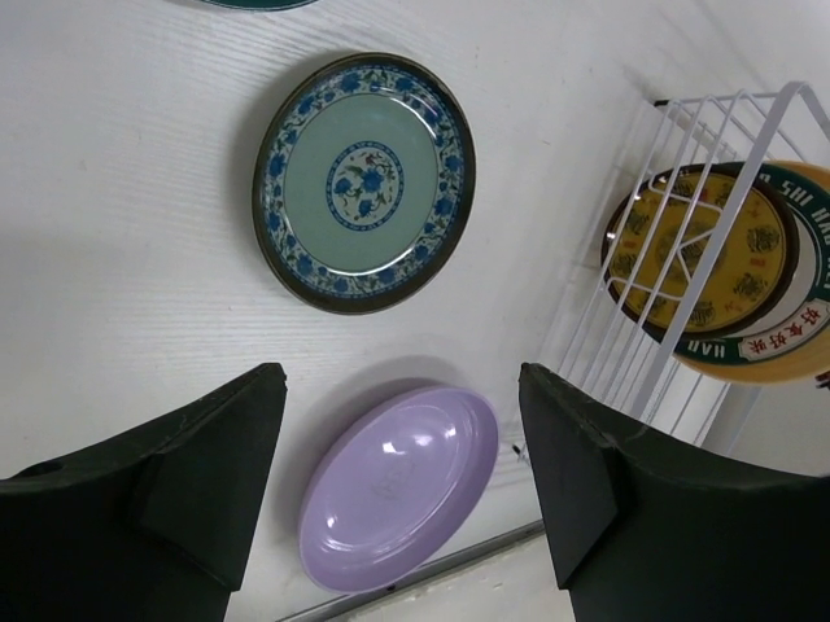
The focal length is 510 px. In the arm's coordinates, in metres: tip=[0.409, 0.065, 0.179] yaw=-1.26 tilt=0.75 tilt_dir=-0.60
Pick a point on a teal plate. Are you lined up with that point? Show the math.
Teal plate: at (365, 180)
Where the gripper would land if it went straight down: (225, 240)
Error right in the image ≈ 0.085 m
Error up in the image ≈ 0.021 m
Image right, in the arm's axes = (cos(yaw), sin(yaw)) = (cos(-1.26), sin(-1.26)) = (0.306, -0.952)
Image up, in the arm's axes = (-sin(yaw), cos(yaw)) = (0.952, 0.306)
Move = error right * image right + error up * image up = 0.085 * (0.306, -0.952) + 0.021 * (0.952, 0.306) = (0.046, -0.074) m
Target = tip + move = (0.409, 0.065) + (0.046, -0.074) = (0.455, -0.009) m
Distance to move = sqrt(0.046^2 + (-0.074)^2) = 0.087 m
Lined up (within 0.02 m)? 0.087 >= 0.02, so no
